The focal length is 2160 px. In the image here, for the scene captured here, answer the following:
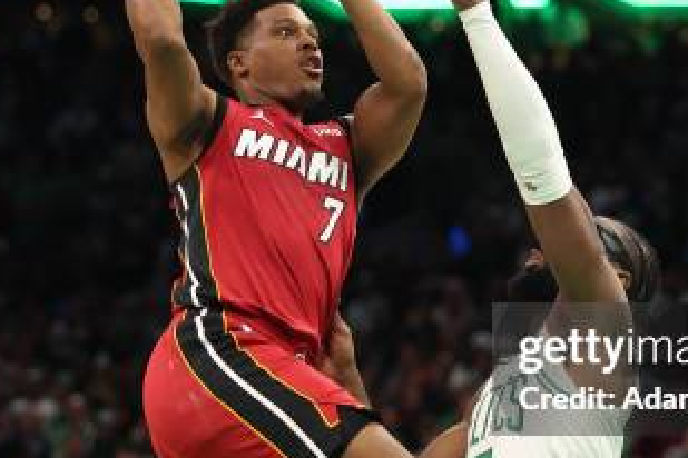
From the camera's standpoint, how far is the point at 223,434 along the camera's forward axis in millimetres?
4924

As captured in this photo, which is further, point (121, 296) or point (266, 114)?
point (121, 296)

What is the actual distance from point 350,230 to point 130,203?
18879 mm

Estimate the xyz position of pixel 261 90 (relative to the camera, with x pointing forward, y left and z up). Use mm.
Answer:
(5415, 206, 349)

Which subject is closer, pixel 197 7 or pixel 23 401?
pixel 23 401

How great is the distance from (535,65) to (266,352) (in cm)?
1991

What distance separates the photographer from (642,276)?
4.70m

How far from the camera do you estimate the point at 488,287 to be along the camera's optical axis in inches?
796

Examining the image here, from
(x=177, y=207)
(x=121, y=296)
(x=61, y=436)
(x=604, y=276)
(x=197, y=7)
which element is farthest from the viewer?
(x=197, y=7)

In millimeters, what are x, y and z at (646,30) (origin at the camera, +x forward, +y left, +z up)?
(28020, -3936, 2590)

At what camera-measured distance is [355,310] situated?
20239 millimetres

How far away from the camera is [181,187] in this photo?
204 inches

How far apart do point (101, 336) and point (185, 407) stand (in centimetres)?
1667

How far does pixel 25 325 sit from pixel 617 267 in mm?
18234

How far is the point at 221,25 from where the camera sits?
549 cm

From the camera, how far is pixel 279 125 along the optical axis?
5282mm

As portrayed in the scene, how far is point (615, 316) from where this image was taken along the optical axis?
446cm

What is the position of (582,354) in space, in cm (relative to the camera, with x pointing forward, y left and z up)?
(455, -50, -27)

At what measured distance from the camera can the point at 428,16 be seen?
88.1 ft

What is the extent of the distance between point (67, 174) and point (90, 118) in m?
1.04

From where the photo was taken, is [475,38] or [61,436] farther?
[61,436]

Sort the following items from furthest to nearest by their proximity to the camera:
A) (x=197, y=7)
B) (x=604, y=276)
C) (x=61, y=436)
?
(x=197, y=7) → (x=61, y=436) → (x=604, y=276)

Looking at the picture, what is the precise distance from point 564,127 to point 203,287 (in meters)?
18.3
